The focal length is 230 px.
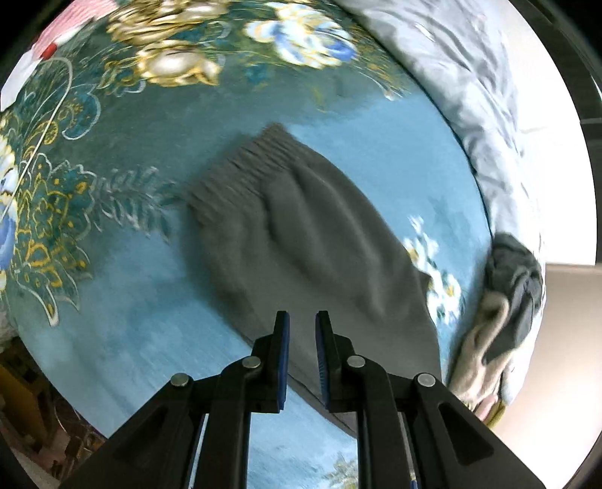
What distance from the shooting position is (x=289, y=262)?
0.222 m

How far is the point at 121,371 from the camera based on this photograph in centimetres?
15.9

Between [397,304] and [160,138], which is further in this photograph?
[397,304]

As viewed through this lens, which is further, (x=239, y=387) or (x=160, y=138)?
(x=160, y=138)

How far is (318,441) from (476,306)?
41.1 cm

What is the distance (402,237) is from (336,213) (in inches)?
4.82

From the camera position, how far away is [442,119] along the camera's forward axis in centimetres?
36.0

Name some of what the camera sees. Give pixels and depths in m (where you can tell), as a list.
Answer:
- elastic waistband (240,165): 0.205 m
- pale grey duvet (489,112)
- blue floral blanket (112,293): 0.160 m

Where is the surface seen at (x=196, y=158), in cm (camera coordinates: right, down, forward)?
(-10.0, -9.5, 19.2)

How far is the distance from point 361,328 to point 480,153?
1.657 feet

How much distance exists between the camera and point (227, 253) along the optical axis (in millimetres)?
200

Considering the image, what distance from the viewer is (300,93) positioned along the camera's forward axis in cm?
23.9

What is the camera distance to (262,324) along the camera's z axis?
21.1cm

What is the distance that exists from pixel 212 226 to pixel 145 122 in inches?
5.54

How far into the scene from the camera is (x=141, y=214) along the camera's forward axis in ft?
0.564

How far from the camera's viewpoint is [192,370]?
0.189 metres

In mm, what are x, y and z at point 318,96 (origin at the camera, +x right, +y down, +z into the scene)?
(24, -212, 248)

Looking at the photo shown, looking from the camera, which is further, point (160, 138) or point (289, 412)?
point (289, 412)
